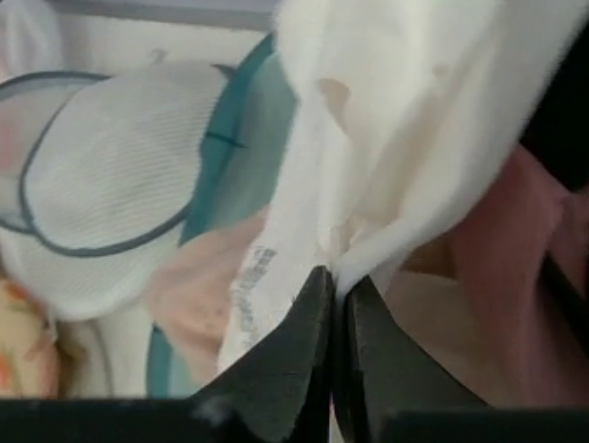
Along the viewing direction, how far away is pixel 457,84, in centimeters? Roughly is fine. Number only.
13
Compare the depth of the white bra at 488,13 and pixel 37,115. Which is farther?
pixel 37,115
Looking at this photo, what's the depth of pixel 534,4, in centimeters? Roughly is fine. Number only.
13
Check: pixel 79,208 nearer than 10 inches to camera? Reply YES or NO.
NO
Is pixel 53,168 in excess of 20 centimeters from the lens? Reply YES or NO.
YES
